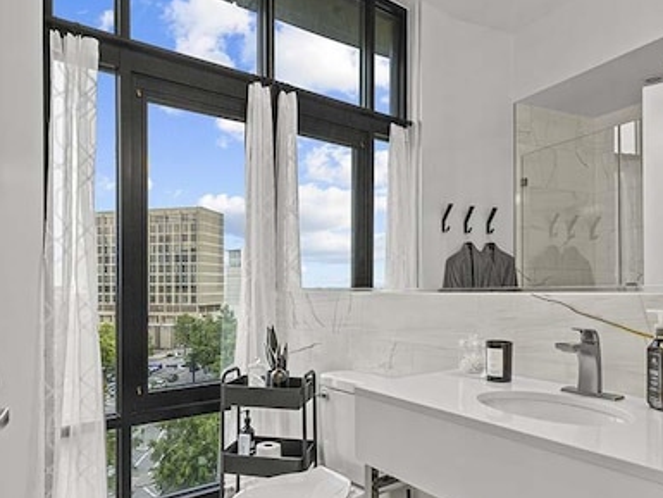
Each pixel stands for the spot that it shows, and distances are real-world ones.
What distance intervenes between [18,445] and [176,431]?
694 millimetres

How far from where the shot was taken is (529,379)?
1.45 m

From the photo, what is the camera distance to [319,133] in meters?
2.69

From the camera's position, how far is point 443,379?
146 centimetres

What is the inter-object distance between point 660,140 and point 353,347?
134 centimetres

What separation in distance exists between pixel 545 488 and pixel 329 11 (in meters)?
2.47

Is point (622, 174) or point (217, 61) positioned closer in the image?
point (622, 174)

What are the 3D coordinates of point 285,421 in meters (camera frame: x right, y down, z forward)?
(-0.23, 0.86, 2.43)

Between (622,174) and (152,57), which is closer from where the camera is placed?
(622,174)

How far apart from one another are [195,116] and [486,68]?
4.66ft

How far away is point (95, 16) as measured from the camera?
2.32 m

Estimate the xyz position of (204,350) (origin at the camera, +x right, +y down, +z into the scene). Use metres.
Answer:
(-0.65, 0.52, 2.52)

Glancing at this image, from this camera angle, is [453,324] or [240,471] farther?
[240,471]

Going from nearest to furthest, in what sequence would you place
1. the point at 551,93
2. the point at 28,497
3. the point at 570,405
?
the point at 570,405 → the point at 551,93 → the point at 28,497

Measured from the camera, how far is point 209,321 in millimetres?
2557

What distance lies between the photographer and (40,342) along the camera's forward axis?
196cm

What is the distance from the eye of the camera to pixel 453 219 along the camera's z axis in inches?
73.6

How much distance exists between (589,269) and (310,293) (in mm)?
1407

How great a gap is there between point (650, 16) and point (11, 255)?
220 cm

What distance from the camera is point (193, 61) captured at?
2517 mm

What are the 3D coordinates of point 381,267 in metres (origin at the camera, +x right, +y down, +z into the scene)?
(0.22, 0.09, 2.26)

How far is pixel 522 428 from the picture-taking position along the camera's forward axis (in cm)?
94

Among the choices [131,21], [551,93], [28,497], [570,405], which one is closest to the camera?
[570,405]
